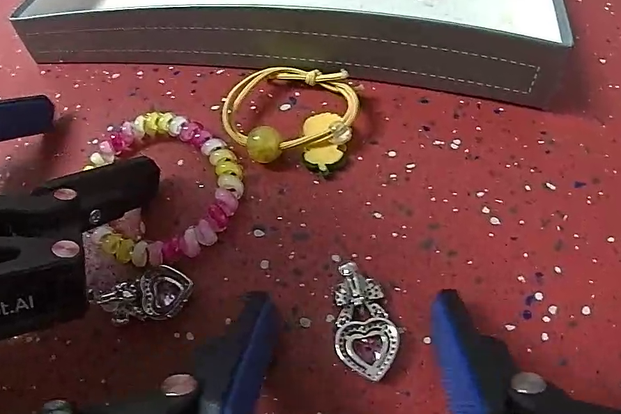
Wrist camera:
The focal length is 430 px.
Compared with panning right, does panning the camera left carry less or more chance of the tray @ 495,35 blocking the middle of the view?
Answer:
less
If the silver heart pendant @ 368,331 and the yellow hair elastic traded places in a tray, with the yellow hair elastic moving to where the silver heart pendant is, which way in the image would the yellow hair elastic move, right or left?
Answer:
right
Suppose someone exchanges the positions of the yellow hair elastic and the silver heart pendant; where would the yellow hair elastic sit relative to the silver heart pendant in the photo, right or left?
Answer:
right
